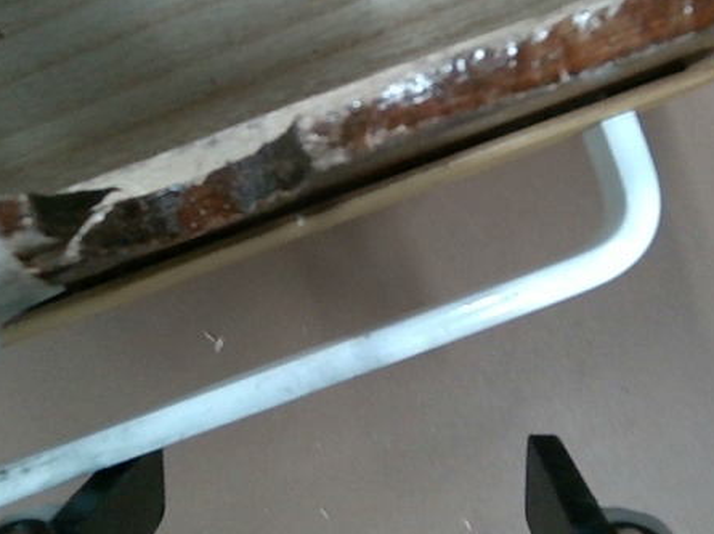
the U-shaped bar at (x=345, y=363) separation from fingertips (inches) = 2.0
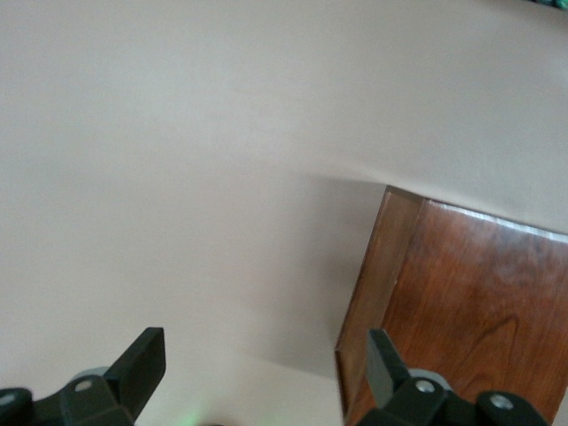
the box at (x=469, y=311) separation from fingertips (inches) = 14.6
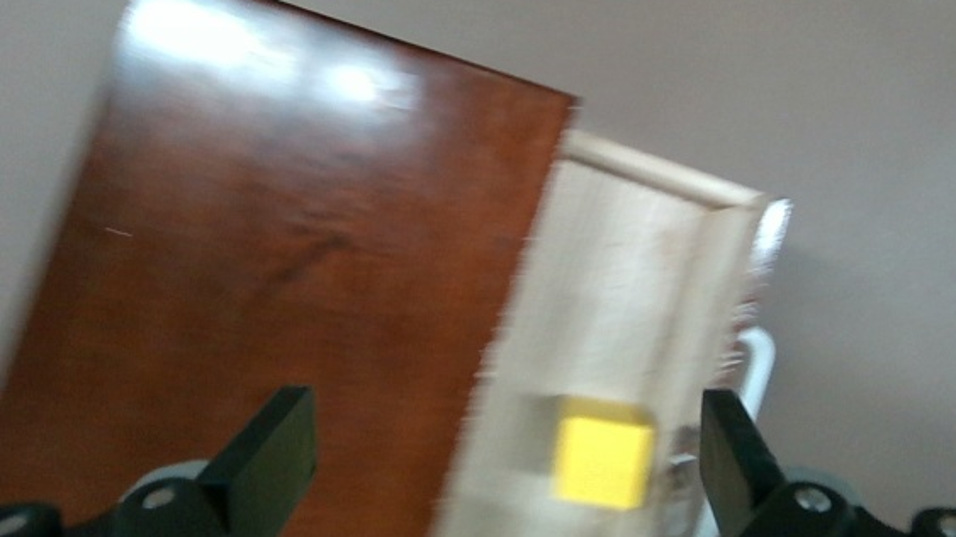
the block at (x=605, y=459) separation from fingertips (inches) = 9.8
